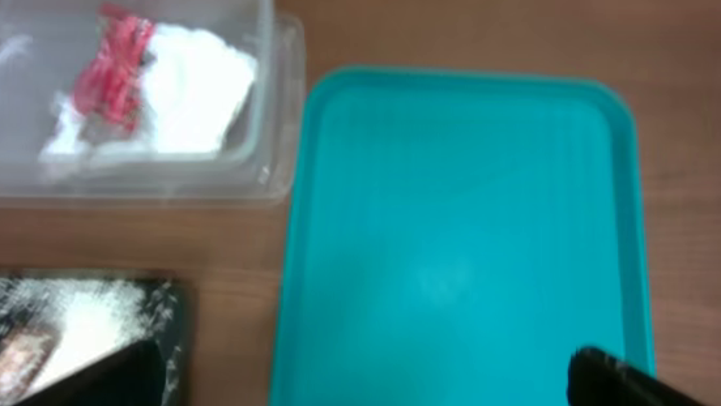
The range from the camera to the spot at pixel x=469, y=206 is 381 mm.
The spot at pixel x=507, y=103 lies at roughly 406 mm from the camera.
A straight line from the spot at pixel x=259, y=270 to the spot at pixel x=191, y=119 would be 155 mm long.
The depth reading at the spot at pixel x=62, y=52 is 414 mm.
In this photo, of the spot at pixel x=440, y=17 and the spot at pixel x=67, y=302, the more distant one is the spot at pixel x=440, y=17.
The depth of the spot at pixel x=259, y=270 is 374 mm.
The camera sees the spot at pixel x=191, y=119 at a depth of 397 mm.
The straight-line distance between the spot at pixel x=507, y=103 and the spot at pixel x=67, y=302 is 436 mm.
